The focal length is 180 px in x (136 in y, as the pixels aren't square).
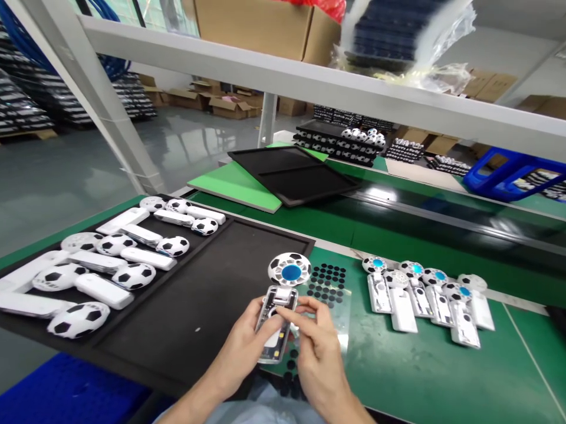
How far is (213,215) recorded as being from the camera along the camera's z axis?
1.850ft

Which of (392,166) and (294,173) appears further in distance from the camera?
(392,166)

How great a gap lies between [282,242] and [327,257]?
0.143 meters

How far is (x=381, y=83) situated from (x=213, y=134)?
559.2 cm

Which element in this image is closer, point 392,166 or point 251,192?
point 251,192

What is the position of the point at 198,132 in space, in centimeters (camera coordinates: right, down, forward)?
(-200.6, -253.0, 465.9)

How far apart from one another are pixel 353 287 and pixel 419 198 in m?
1.066

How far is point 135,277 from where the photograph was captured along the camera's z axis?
40.2 centimetres

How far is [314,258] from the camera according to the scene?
52.1 cm

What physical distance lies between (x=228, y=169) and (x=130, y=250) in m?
0.523

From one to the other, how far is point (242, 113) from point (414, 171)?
3.372 meters

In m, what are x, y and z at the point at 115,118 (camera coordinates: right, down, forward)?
(-0.357, -0.268, 0.437)

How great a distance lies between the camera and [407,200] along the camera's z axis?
3.937ft

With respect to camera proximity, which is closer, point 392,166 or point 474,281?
point 474,281

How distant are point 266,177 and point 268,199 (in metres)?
0.148

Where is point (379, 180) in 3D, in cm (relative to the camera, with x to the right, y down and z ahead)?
(65.7, -28.5, 116.5)

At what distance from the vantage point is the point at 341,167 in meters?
1.170

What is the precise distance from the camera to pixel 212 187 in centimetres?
71.5

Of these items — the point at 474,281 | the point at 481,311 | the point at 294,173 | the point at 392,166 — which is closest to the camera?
the point at 481,311

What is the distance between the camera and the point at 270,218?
0.658 metres

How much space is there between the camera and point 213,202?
2.356 ft

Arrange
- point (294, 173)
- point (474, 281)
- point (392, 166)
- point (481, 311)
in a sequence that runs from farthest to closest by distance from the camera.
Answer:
point (392, 166) → point (294, 173) → point (474, 281) → point (481, 311)

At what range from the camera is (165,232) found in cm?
55.3
